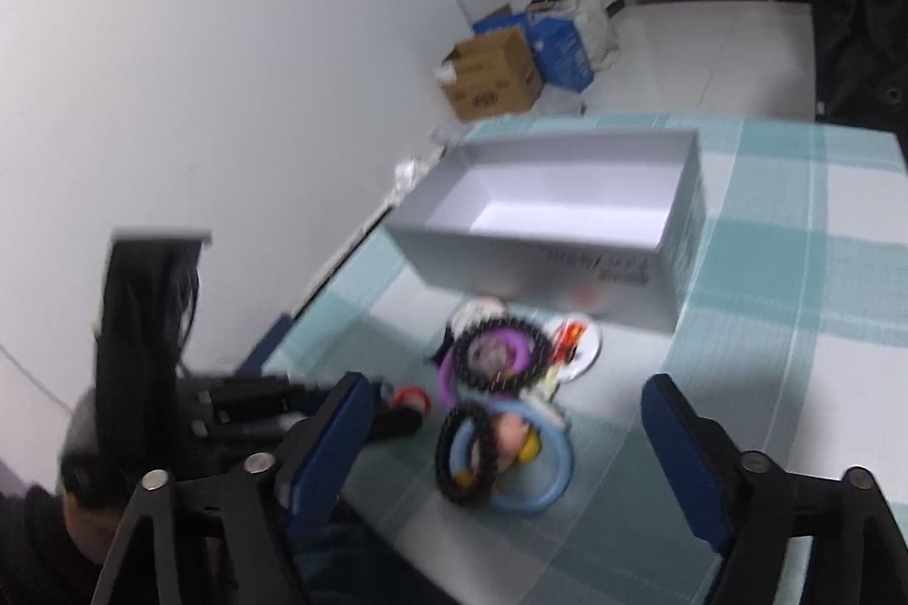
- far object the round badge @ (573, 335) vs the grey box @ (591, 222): grey box
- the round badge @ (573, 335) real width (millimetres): 26
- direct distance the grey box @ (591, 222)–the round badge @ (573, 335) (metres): 0.094
